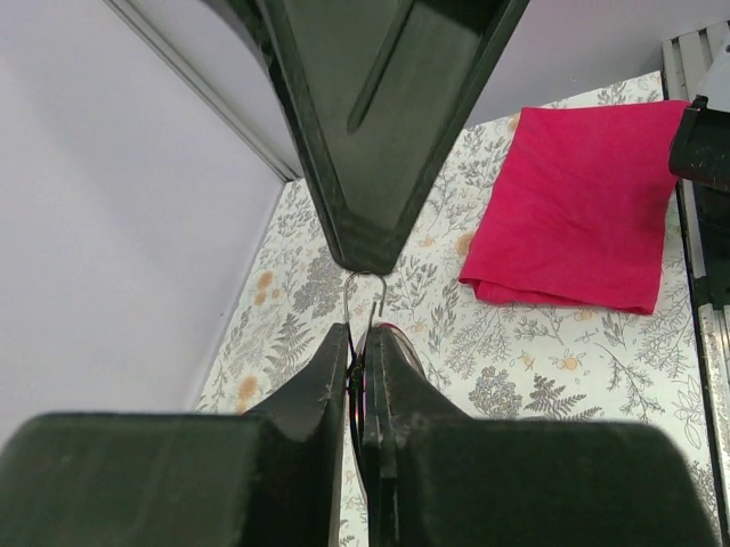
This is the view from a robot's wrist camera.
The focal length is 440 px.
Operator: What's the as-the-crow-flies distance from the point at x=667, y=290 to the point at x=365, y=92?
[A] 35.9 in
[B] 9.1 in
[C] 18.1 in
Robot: [C]
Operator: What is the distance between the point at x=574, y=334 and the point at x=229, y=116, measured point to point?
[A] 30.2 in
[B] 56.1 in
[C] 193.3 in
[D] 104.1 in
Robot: [A]
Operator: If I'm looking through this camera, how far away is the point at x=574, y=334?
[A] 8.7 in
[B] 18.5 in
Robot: [B]
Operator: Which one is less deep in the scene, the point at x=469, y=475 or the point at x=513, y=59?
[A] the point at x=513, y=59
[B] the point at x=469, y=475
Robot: [B]
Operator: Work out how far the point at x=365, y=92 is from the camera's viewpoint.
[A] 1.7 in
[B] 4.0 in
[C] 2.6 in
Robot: [B]
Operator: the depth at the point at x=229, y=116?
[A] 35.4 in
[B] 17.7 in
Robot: [A]
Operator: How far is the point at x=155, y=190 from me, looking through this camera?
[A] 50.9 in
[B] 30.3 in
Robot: [B]
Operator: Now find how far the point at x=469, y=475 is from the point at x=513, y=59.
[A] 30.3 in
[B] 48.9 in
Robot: [A]
